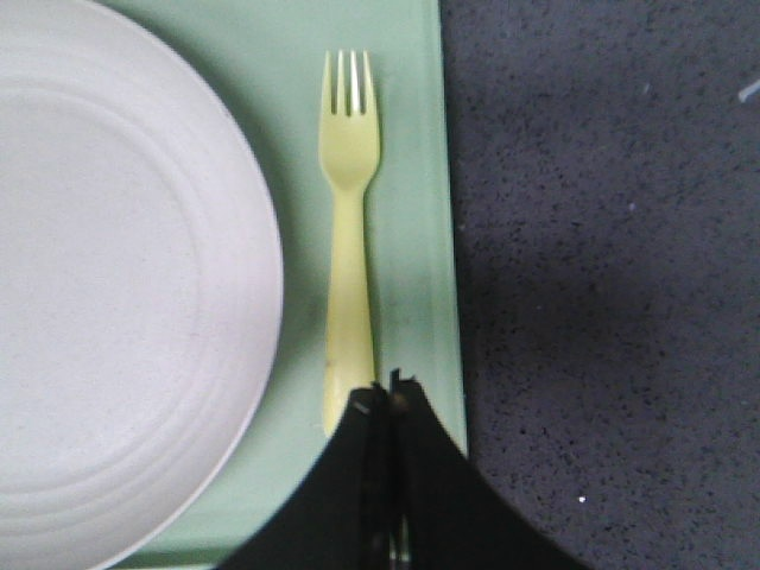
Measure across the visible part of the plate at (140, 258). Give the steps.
Real size ≈ 18.6 cm
Opposite edges: (141, 27), (141, 544)
Apparent size = 544 − 27 = 517 px
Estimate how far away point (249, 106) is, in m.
0.248
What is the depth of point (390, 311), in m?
0.245
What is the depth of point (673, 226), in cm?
25.1
